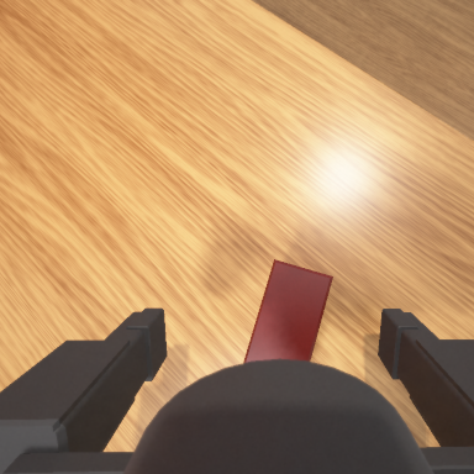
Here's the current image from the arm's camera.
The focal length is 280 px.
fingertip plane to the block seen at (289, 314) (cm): 0.6
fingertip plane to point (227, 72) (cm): 11.0
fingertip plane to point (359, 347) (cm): 2.7
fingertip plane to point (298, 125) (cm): 8.5
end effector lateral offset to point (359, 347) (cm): 5.2 to the right
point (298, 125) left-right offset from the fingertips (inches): 0.7 to the right
